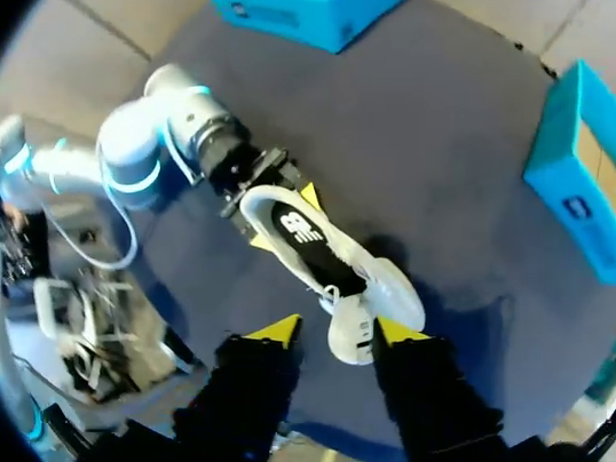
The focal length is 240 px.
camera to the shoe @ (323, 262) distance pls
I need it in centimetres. 32.7cm
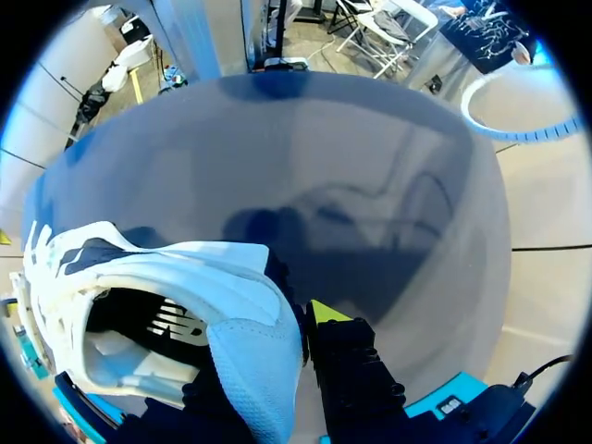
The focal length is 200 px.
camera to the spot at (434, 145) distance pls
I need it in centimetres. 25.8cm
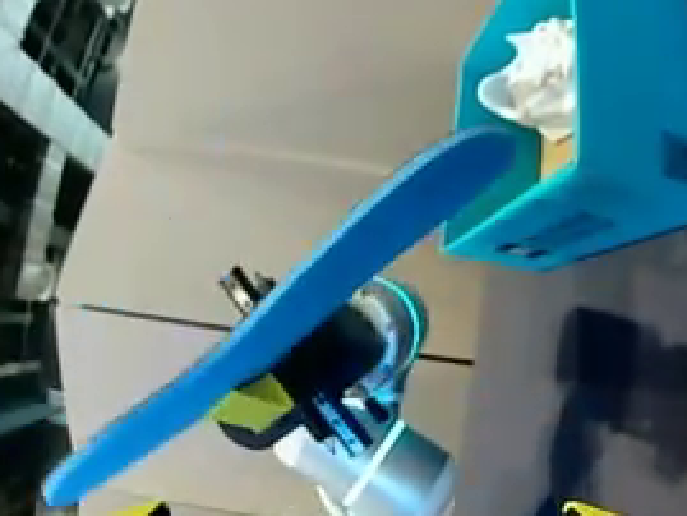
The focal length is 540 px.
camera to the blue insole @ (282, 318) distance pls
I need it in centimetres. 18.9cm
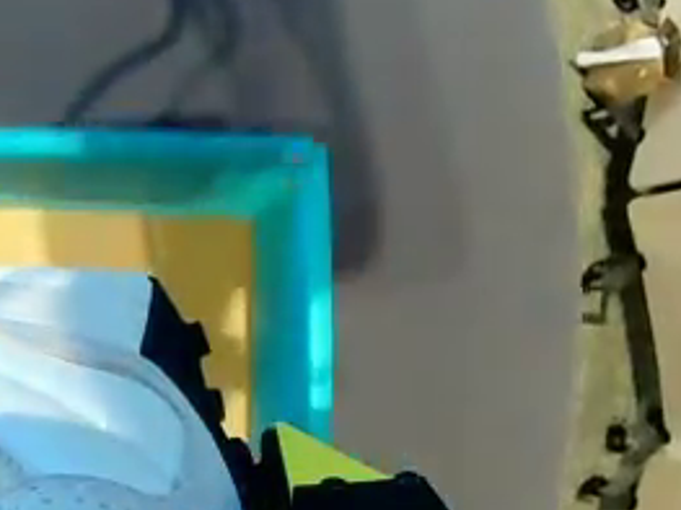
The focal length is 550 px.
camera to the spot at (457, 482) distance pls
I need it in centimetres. 34.8cm
